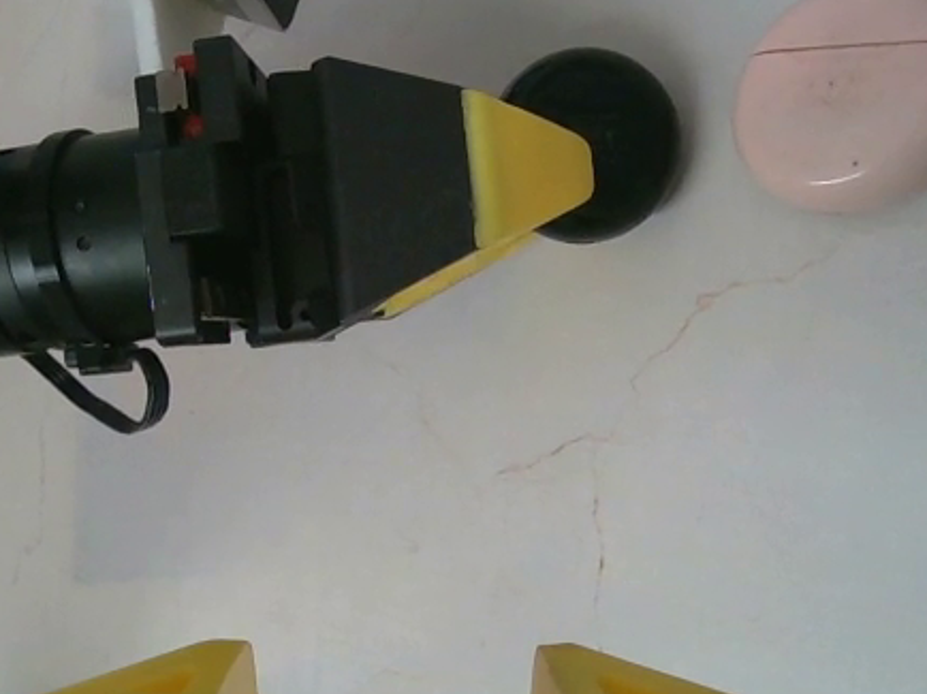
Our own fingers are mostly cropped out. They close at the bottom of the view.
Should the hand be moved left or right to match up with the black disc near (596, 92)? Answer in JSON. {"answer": "right"}
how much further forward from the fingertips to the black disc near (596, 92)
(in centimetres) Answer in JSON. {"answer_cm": 15.2}
